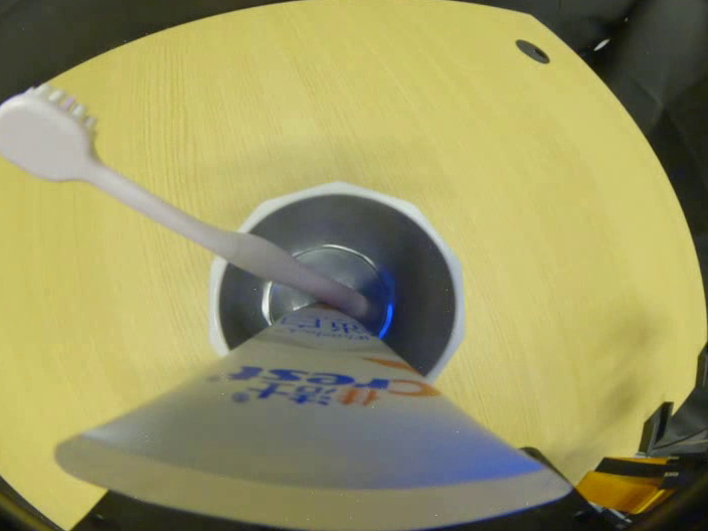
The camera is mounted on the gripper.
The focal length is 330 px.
> Compute the depth of point (449, 192) in camera coordinates.
20.7 cm
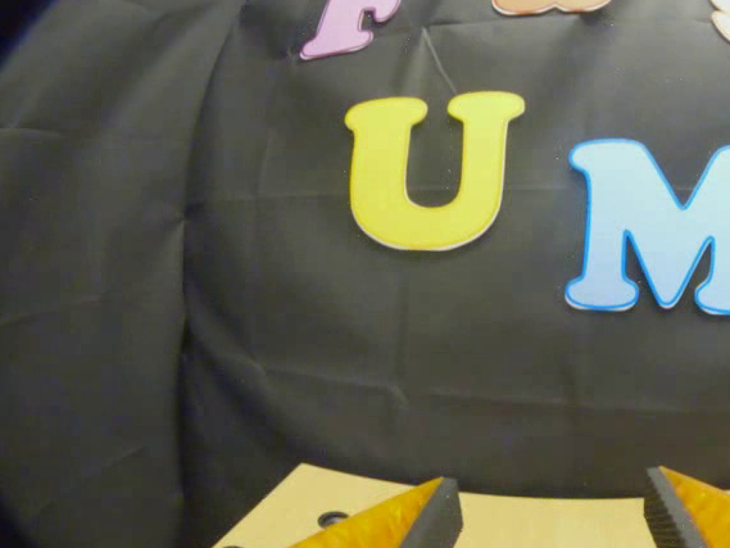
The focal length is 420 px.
> Compute the depth of point (229, 487) in camera coordinates.
90.5 cm
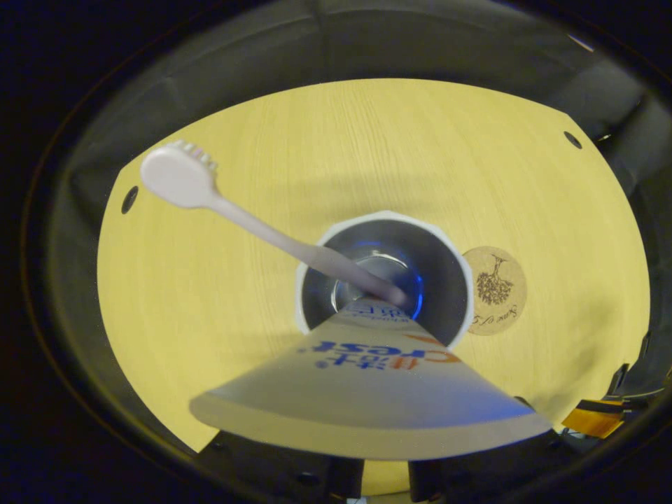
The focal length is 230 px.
> Compute the depth of point (400, 185) in camera coordinates.
19.9 cm
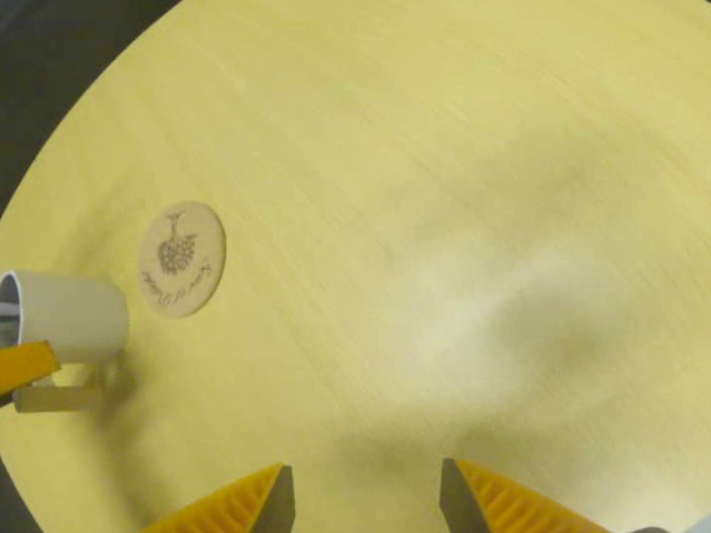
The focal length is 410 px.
> Compute the depth of point (134, 60) in camera coordinates.
39.9 cm
